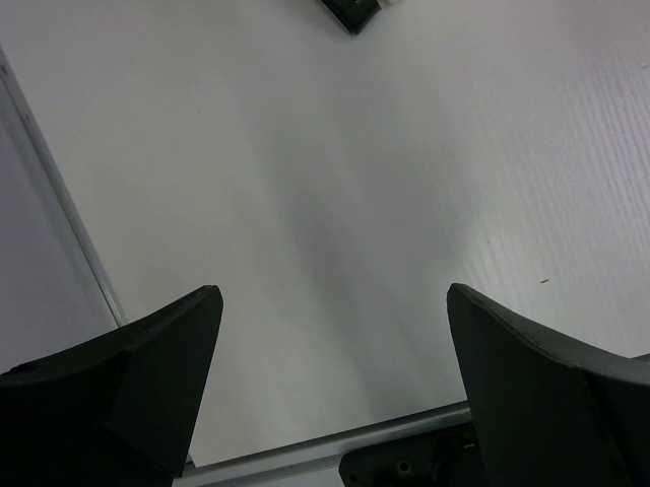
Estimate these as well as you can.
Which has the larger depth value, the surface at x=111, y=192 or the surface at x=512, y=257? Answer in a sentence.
Ranking the surface at x=111, y=192 and the surface at x=512, y=257 by depth, the farther comes out as the surface at x=111, y=192.

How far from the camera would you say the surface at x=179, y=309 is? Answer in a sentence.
The picture puts the surface at x=179, y=309 at a depth of 0.115 metres.

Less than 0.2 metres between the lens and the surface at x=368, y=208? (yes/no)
No.

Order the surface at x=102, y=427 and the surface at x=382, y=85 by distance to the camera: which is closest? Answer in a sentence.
Comparing the surface at x=102, y=427 and the surface at x=382, y=85, the smaller distance from the camera belongs to the surface at x=102, y=427.

